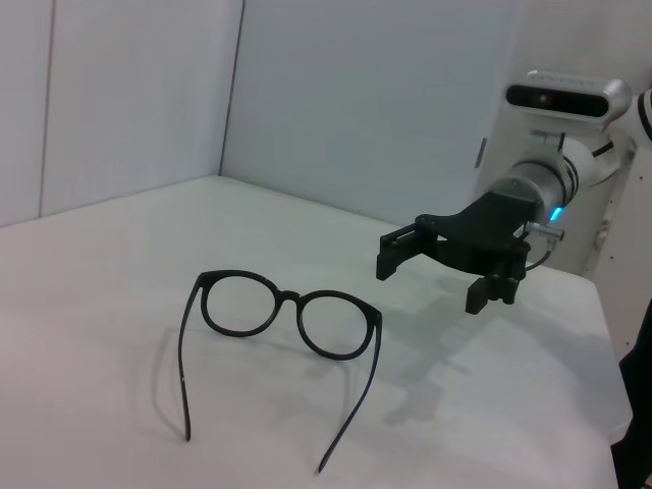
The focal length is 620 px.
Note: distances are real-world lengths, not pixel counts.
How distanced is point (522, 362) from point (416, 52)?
47.6 centimetres

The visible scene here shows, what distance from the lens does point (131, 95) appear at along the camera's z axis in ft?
2.335

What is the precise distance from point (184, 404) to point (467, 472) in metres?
0.181

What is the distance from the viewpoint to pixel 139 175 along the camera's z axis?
78.0 centimetres

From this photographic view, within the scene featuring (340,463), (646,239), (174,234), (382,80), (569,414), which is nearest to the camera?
(340,463)

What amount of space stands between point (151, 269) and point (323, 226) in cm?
30.6

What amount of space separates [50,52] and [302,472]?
44.8 cm

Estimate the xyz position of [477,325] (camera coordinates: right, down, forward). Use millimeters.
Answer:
(157, 78, 617)

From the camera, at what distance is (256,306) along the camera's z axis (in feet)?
1.825

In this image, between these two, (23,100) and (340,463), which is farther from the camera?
(23,100)

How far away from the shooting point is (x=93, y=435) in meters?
0.352

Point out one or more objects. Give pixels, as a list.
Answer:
- glasses (290, 297)

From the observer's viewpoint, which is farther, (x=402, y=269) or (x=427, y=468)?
(x=402, y=269)

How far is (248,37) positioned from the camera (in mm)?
912

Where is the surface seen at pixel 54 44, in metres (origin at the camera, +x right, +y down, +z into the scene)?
(-0.245, -0.188, 0.580)

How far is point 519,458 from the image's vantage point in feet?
1.351

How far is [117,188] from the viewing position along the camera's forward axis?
746mm

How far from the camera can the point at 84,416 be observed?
0.367m
